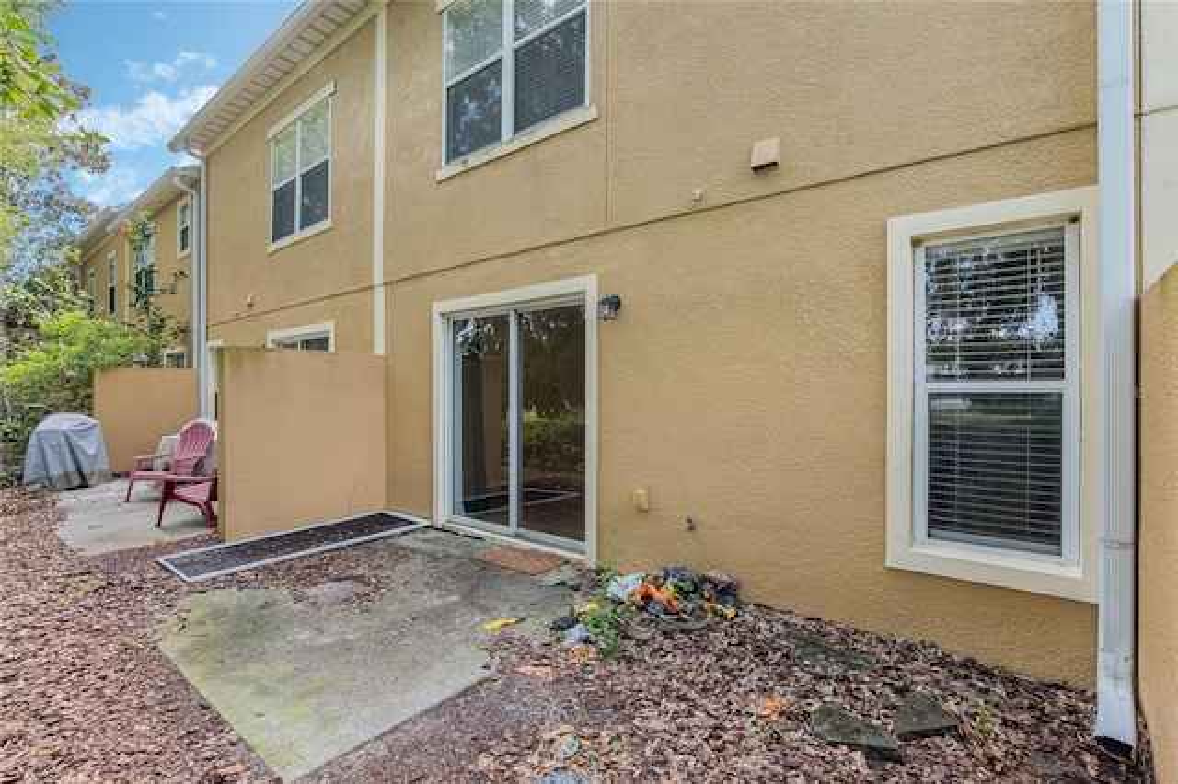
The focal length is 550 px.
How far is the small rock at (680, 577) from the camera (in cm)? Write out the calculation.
Edge pixels: (662, 571), (699, 580)
Real size: about 29.2 cm
Size in pixels = sqrt((699 - 662)^2 + (580 - 571)^2) = 38 px
Depth = focal length * real size / size in pixels = 550 * 29.2 / 38 = 422.6 cm
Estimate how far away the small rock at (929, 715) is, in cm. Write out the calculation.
Edge pixels: (893, 721), (959, 721)
Real size: about 32.4 cm
Size in pixels = 959 - 893 = 66 px
Depth = focal length * real size / size in pixels = 550 * 32.4 / 66 = 270.0 cm
